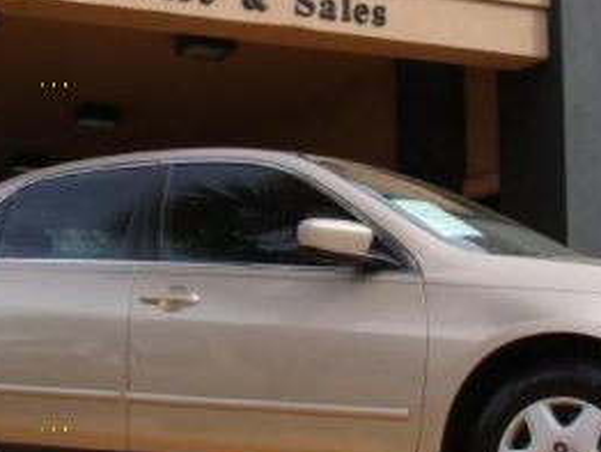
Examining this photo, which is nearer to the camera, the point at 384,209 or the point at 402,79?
the point at 384,209

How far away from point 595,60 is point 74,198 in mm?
6055

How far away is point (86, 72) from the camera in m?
14.1

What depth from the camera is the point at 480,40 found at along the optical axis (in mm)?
10619

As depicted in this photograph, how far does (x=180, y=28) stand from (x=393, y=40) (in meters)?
1.61

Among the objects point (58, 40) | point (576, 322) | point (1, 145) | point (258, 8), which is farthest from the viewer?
point (1, 145)

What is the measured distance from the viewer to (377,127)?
1380 cm

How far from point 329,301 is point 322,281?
9 cm

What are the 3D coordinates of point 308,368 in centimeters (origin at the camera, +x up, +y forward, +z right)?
(-51, 501, 3)

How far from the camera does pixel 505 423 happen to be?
4.65 meters

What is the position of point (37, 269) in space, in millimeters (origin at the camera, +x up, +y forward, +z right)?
(-178, 5742, -1076)

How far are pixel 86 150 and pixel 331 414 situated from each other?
46.3ft

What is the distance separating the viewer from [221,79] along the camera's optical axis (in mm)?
14191

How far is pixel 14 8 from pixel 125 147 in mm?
8555

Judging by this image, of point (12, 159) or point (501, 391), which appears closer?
point (501, 391)

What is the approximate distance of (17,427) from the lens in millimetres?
5633

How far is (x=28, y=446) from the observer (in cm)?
562

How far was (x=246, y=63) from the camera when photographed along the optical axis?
13.5 m

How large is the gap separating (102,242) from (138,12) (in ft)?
13.9

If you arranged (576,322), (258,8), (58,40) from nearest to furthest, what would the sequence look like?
(576,322) → (258,8) → (58,40)

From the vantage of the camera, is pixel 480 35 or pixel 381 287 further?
pixel 480 35

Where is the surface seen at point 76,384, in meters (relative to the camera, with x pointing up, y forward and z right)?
(-0.62, 5.49, -0.87)

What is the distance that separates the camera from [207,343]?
206 inches
